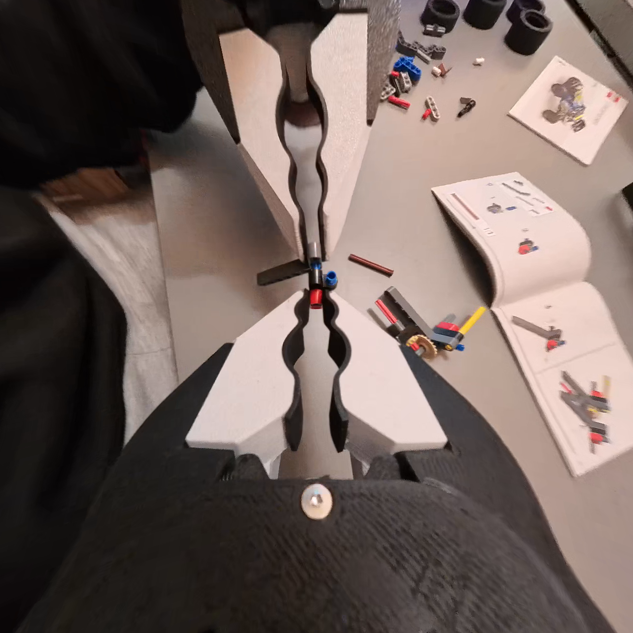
how far away is pixel (233, 98) from the camera in this shot
No need to be exact.

about 12 centimetres

how about pixel (587, 516), is it farther than 8.9 centimetres from the camera
(yes/no)

yes

Would you say pixel (235, 310) or pixel (476, 99) is farther from the camera?

pixel (476, 99)

How long would a straight line from pixel (233, 98) to pixel (174, 310) be? No need to be exact.

about 14 centimetres

